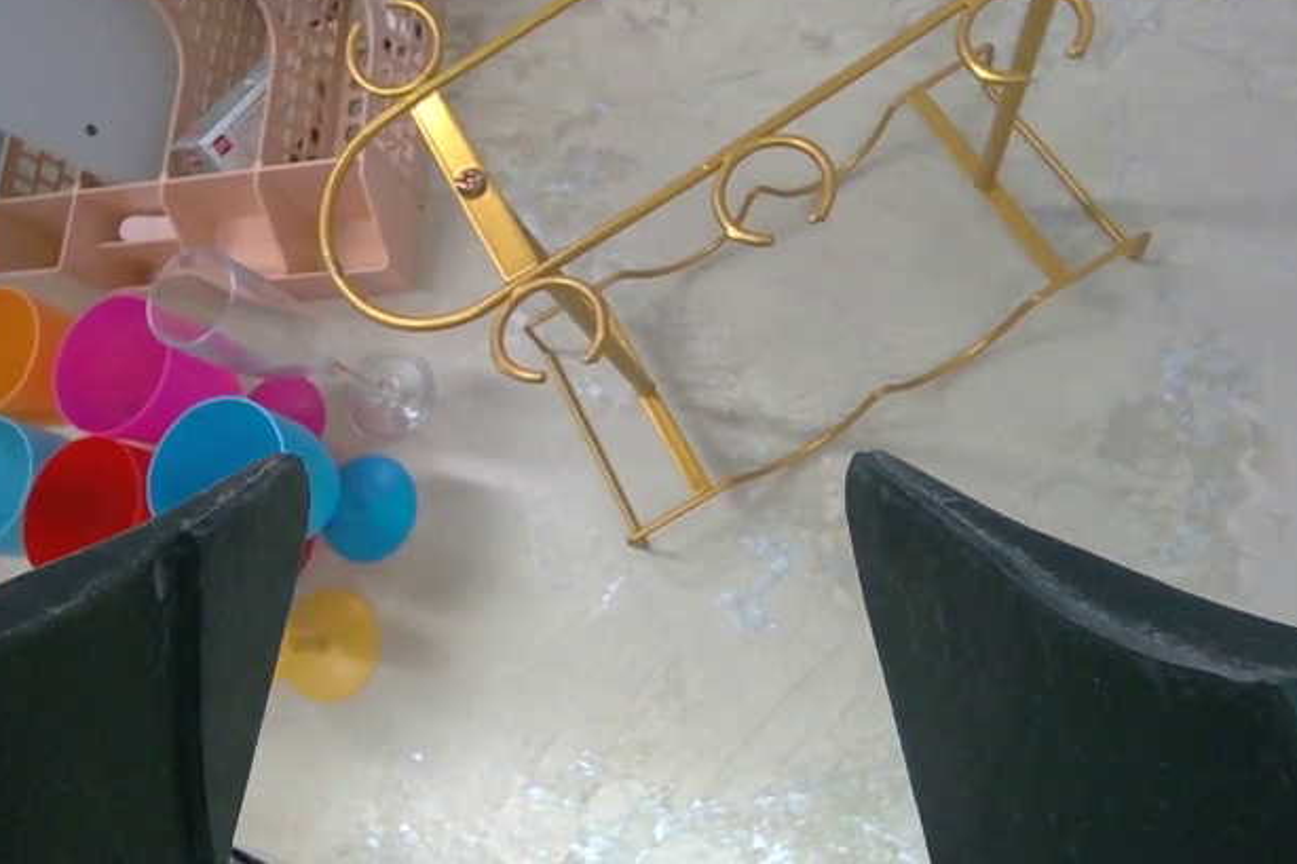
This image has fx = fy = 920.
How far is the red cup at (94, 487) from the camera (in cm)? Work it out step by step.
Actual size ≈ 7.6 cm
Opposite edges: (23, 518), (147, 465)
Size in the image = √((147 − 23)² + (518 − 465)²) = 135 px
Distance = focal length × actual size / size in the image = 920 × 7.6 / 135 = 51.8 cm
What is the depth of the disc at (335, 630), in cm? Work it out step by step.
Actual size ≈ 7.2 cm
Opposite edges: (318, 699), (345, 590)
Size in the image = √((345 − 318)² + (699 − 590)²) = 112 px
Distance = focal length × actual size / size in the image = 920 × 7.2 / 112 = 59.1 cm
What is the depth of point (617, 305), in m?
0.622
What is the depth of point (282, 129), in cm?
66.2
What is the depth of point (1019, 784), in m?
0.092
